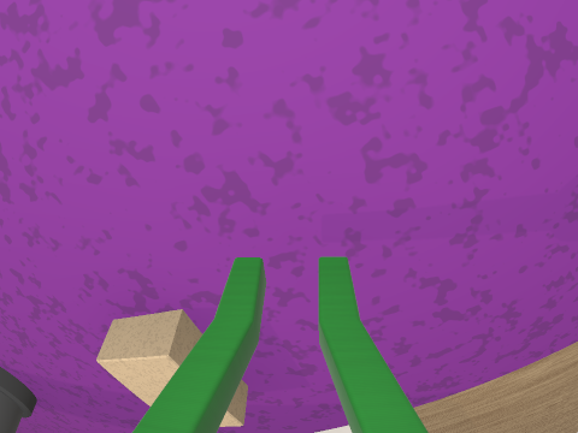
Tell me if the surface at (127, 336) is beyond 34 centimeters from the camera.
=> No.
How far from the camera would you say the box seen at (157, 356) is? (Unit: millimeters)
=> 150 millimeters.
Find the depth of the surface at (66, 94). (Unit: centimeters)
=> 11.1 centimeters.
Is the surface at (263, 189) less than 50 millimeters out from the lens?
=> No.
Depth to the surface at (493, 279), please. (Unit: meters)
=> 0.152 meters.
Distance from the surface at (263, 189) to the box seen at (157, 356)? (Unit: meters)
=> 0.090 meters.
